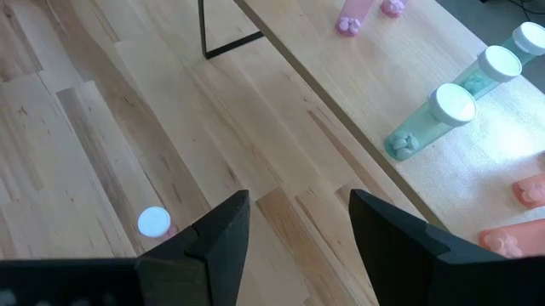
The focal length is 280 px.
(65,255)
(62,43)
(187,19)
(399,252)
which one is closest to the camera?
(399,252)

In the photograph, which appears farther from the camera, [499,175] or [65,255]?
[65,255]

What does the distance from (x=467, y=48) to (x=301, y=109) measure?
20.0 cm

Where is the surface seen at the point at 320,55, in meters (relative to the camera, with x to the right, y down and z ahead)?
(0.036, -0.084, 0.237)

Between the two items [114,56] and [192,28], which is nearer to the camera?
[114,56]

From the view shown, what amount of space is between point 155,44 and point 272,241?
317 millimetres

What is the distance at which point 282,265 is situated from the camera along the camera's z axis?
304mm

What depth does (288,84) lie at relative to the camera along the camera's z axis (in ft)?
1.331

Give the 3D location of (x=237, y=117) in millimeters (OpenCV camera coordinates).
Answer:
(-55, -48, 367)

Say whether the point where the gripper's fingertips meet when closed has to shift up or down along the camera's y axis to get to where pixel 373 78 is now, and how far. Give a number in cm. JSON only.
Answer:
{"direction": "up", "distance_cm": 8.3}

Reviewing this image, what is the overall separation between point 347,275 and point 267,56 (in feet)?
1.055

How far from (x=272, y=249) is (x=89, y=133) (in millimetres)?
253

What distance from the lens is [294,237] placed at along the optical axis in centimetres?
31.8

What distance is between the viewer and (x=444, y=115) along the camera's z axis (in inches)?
6.08

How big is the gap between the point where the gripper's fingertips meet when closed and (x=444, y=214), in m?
0.138

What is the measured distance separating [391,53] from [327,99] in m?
0.086

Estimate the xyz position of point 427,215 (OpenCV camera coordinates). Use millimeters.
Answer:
(107, 44, 196)

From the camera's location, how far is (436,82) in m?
0.249

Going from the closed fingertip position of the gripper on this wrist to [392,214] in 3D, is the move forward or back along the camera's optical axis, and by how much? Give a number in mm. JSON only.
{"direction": "back", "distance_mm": 28}

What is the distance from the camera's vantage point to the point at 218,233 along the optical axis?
0.069 metres

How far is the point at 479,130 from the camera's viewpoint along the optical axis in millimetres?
233

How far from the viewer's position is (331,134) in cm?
38.5

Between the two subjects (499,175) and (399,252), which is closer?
(399,252)

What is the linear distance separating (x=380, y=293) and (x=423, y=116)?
0.416ft

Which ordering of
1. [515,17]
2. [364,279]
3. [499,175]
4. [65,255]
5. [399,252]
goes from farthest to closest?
[515,17] → [364,279] → [65,255] → [499,175] → [399,252]

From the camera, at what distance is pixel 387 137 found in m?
0.213

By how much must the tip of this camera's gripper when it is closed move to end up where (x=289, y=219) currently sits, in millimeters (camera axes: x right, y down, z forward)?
(3, 60, 216)
